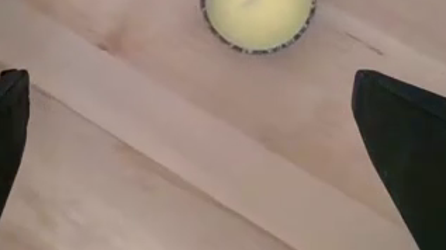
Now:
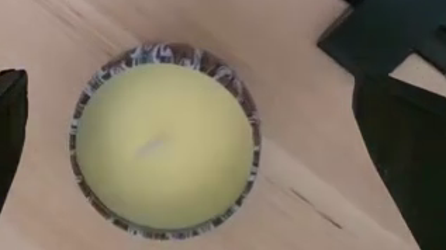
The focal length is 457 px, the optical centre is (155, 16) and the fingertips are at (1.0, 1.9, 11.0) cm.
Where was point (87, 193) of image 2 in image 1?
[215, 32]
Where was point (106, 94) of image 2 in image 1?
out of view
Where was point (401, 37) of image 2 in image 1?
out of view
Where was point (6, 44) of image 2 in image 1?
out of view
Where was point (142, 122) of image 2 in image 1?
out of view
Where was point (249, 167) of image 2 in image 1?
[310, 1]
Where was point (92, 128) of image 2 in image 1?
out of view
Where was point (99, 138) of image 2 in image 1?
out of view
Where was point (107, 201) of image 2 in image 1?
[227, 36]
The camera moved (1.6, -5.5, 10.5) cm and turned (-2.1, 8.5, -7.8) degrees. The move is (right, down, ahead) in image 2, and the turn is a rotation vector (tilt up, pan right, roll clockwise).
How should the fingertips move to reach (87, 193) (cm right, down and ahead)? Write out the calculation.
In image 1: (215, 32)
Lens distortion: small
With the camera's turn undone = (215, 32) rotated by (2.1, -8.5, 7.8) degrees = (145, 19)
Disparity in y = 19 - 193 = -174 px
Pixels from centre = 19 - 16 = 3 px
Depth = (focal length · move down - pixels from centre · move ahead) / disparity = (457 · (-5.5) - 3 · 10.5) / (-174) = (-2513.5 - 31.5) / (-174) = -2545 / (-174) = 14.6 cm
Right of the camera = (x - centre x) · depth / focal length = (87 - 155) · 14.6 / 457 = -2.2 cm
Down from the camera = (y - centre y) · depth / focal length = (193 - 16) · 14.6 / 457 = 5.7 cm
Offset = (right, down, depth) - fingertips = (-2.2, 5.7, 14.6) - (1.0, 1.9, 11.0) = (-3.2, 3.8, 3.6) cm
Is that point where the fingertips would close? no
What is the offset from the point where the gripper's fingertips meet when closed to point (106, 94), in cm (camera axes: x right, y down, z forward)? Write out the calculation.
In image 1: out of view, so can't triangulate
Depth ≈ 14.4 cm
Right of the camera = (x - centre x) · depth / focal length = (106 - 155) · 14.4 / 457 = -1.5 cm
Down from the camera = (y - centre y) · depth / focal length = (94 - 16) · 14.4 / 457 = 2.5 cm
Offset = (right, down, depth) - fingertips = (-1.5, 2.5, 14.4) - (1.0, 1.9, 11.0) = (-2.5, 0.6, 3.4) cm
Is that point where the fingertips would close? no
